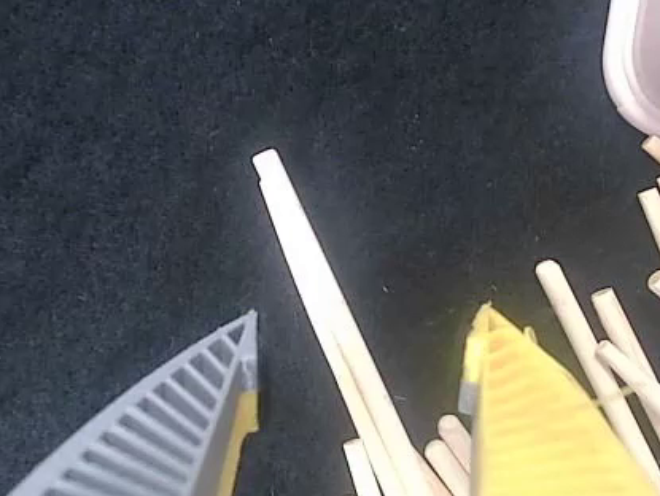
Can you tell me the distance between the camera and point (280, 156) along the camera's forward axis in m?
0.172

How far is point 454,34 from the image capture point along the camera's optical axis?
17.4cm

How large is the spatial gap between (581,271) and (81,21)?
133 mm

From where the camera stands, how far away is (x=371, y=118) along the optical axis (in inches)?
6.81

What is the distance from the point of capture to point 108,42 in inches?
6.79

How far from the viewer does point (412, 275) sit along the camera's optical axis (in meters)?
0.172

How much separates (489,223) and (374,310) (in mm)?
35

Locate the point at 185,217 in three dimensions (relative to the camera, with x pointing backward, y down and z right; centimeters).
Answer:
(-17.2, -0.7, -3.4)

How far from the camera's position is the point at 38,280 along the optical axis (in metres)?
0.171

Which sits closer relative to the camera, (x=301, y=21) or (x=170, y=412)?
(x=170, y=412)

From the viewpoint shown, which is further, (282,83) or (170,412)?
(282,83)

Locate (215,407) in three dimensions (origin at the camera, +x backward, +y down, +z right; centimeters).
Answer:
(-11.1, 2.4, -1.7)

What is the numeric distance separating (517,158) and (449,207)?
0.067 feet

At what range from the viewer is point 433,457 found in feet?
0.552

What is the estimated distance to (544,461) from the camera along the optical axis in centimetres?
9.6

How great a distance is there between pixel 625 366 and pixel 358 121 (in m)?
0.086

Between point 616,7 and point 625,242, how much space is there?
0.186ft

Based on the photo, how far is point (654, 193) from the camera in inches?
6.80

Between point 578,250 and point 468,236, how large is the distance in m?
0.027

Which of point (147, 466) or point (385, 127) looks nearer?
point (147, 466)

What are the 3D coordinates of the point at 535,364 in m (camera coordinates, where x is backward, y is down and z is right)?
(-0.120, 0.019, 0.034)
